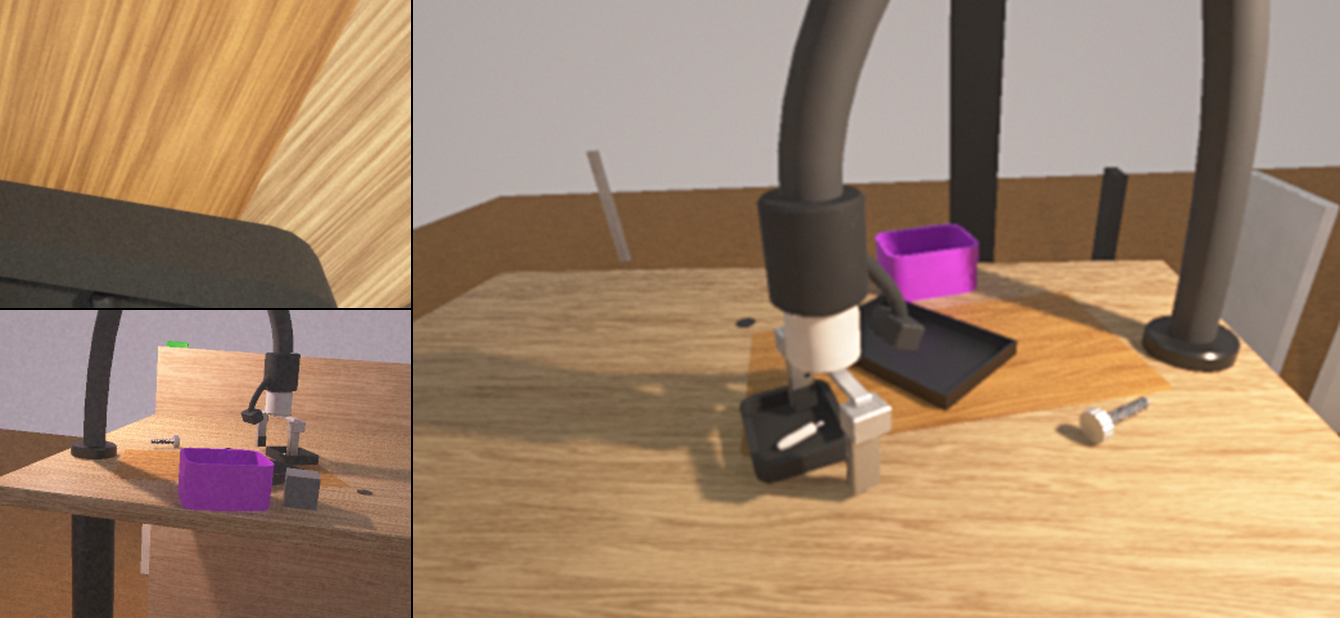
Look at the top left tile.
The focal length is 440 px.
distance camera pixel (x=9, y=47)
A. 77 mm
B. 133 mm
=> A. 77 mm
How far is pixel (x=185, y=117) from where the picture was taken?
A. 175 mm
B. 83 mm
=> B. 83 mm
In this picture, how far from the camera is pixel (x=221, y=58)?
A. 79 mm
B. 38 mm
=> A. 79 mm
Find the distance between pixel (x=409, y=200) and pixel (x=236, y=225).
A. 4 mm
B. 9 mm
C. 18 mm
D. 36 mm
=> D. 36 mm
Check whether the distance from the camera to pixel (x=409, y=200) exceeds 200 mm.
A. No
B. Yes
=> A. No
